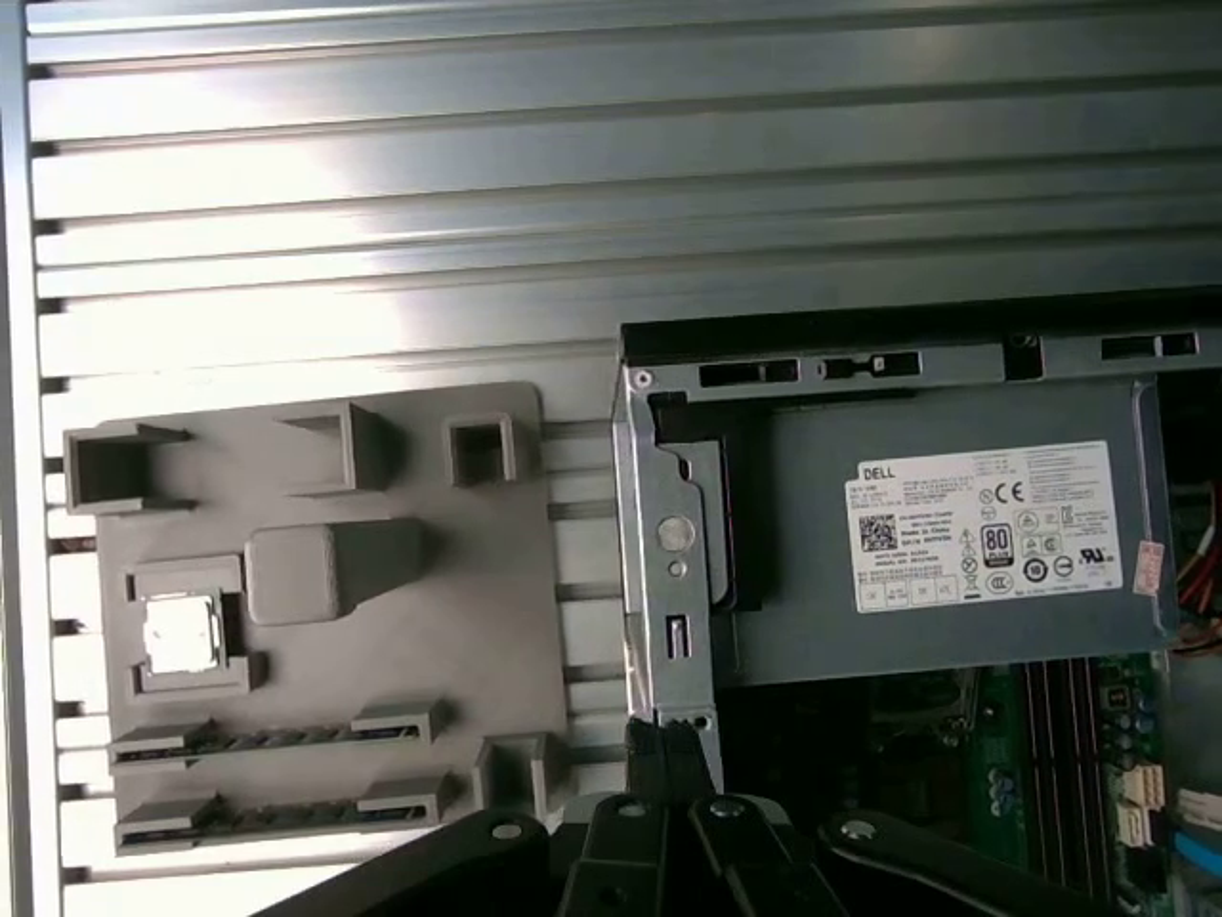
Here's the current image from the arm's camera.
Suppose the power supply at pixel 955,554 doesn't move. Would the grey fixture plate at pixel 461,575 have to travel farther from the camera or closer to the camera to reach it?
closer

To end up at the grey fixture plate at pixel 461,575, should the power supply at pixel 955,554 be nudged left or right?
left

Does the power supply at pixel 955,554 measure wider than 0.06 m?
Yep.

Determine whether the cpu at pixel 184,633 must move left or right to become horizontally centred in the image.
right

